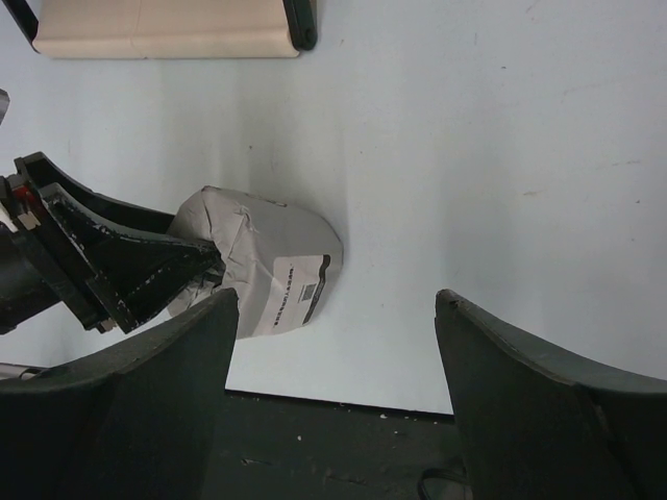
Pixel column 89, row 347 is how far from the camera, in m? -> 0.533 m.
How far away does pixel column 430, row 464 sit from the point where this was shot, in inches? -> 12.2 in.
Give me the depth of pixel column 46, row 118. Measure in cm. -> 59.7 cm.
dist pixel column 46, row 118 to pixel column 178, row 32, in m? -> 0.317 m.
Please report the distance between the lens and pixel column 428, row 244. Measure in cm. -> 31.8 cm.
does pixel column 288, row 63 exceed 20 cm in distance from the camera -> Yes.
